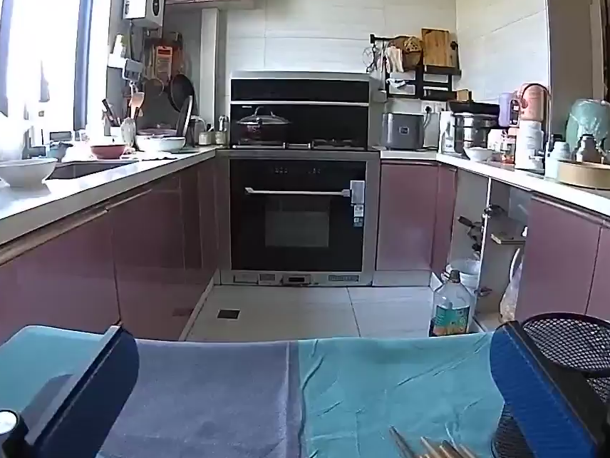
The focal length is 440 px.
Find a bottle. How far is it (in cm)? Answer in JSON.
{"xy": [453, 298], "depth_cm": 178.3}
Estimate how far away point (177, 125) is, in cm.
262.9
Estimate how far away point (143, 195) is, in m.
1.281
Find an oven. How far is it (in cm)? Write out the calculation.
Location: (303, 211)
Endpoints: (230, 215), (376, 219)
Apparent span = sqrt((376 - 230)^2 + (219 - 215)^2) = 146 px
Physical span: about 81.8 cm
Distance from the camera = focal length * physical span / apparent span = 440 * 81.8 / 146 = 246.5 cm
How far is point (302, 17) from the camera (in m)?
2.741
